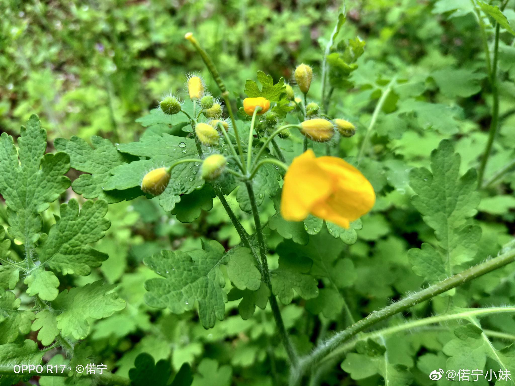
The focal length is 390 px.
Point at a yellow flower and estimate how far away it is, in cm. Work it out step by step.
Pixel: (325, 190)
Endpoints: (283, 185), (374, 198)
Apparent span = √((374 - 283)² + (198 - 185)²) = 92 px
Real span ≈ 2.2 cm
Distance = focal length × real span / apparent span = 390 × 2.2 / 92 = 9.3 cm
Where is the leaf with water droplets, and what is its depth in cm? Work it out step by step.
Pixel: (189, 281)
Endpoints: (145, 264), (224, 292)
Apparent span = √((224 - 145)² + (292 - 264)²) = 84 px
Real span ≈ 2.4 cm
Distance = focal length × real span / apparent span = 390 × 2.4 / 84 = 11.1 cm
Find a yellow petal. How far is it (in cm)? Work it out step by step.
Pixel: (304, 187)
Endpoints: (290, 221), (314, 153)
Apparent span = √((314 - 290)² + (221 - 153)²) = 72 px
Real span ≈ 1.7 cm
Distance = focal length × real span / apparent span = 390 × 1.7 / 72 = 9.2 cm
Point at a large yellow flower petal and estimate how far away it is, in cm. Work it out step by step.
Pixel: (344, 193)
Endpoints: (340, 158), (348, 227)
Apparent span = √((348 - 340)² + (227 - 158)²) = 69 px
Real span ≈ 1.7 cm
Distance = focal length × real span / apparent span = 390 × 1.7 / 69 = 9.6 cm
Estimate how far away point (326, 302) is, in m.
0.151
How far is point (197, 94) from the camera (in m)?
0.122
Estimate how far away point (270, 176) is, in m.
0.120
